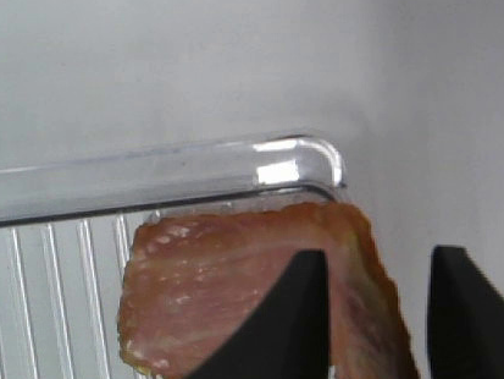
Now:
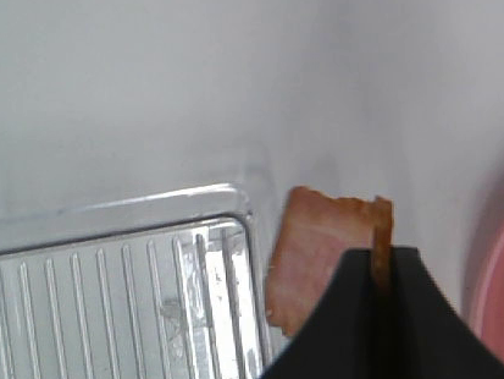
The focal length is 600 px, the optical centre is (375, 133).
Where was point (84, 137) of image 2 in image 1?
[97, 52]
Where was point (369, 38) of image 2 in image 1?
out of view
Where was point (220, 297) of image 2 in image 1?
hidden
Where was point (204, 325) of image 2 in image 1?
hidden
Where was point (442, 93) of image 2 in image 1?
out of view
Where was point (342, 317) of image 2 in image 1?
on the gripper
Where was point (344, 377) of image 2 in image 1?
on the gripper
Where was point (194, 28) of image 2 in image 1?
out of view
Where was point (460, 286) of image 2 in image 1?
out of view
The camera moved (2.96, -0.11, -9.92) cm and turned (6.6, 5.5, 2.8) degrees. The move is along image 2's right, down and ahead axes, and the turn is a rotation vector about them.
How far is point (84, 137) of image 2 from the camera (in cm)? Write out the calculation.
In image 1: (97, 52)
Lens distortion: small
Without the rotation = (97, 52) rotated by (-6.6, -5.5, -2.8) degrees = (24, 135)
Disparity in x = 24 - 84 = -60 px
Pixels from centre = 24 - 375 = -351 px
Depth = (focal length * move right - pixels from centre * move ahead) / disparity = (600 * 2.96 - (-351) * (-9.92)) / (-60) = (1776 - 3481.92) / (-60) = -1705.92 / (-60) = 28.4 cm
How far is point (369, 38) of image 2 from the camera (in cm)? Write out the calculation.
In image 1: out of view, so can't triangulate
Depth by eye ≈ 29.5 cm
